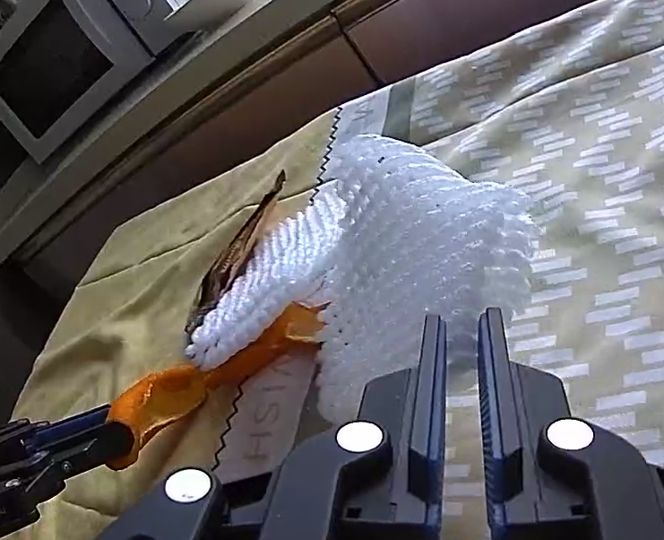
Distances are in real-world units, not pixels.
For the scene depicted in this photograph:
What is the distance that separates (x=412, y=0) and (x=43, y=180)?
2.205ft

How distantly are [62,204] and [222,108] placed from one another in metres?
0.333

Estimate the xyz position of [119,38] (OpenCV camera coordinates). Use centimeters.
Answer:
(-36.3, -35.4, 79.5)

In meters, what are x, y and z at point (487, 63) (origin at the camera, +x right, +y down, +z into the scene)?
(0.093, -0.127, 0.311)

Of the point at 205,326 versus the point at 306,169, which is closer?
the point at 205,326

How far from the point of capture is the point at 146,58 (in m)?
0.829

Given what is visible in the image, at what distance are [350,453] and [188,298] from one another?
32.7 centimetres

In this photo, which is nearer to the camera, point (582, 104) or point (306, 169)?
point (582, 104)

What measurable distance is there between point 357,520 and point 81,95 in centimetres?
99.4

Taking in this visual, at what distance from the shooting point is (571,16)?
0.282 m

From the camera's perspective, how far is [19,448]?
0.857 feet

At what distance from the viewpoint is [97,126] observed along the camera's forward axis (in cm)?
80.2

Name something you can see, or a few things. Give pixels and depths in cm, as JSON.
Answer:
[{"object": "foam netting", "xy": [418, 258], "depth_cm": 16.7}, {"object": "peel", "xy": [168, 394], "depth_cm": 27.3}]

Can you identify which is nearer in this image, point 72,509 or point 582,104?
point 582,104

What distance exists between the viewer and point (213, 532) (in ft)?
0.238

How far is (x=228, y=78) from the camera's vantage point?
2.104 feet

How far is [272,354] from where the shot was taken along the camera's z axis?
0.903 ft

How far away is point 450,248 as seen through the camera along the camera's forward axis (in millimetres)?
159
